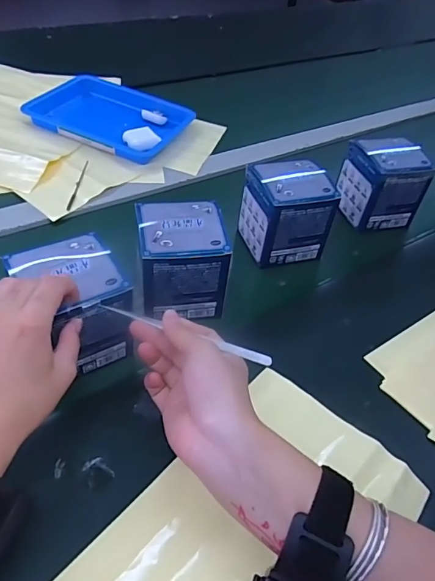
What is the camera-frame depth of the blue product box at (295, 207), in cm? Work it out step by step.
Edges: (289, 161), (289, 264)
Physical size across the view: about 12.0 cm
Size in pixels = 264 - 161 = 103 px
Focal length: about 450 px
Depth = focal length * physical size / size in pixels = 450 * 12.0 / 103 = 52.4 cm
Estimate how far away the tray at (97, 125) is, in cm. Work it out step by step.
Edges: (21, 107), (195, 117)
Physical size across the view: about 27.0 cm
Size in pixels = sqrt((195 - 21)^2 + (117 - 107)^2) = 174 px
Depth = focal length * physical size / size in pixels = 450 * 27.0 / 174 = 69.8 cm
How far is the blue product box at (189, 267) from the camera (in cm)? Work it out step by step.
Edges: (190, 201), (190, 319)
Physical size across the view: about 11.7 cm
Size in pixels = 319 - 201 = 118 px
Depth = focal length * physical size / size in pixels = 450 * 11.7 / 118 = 44.6 cm
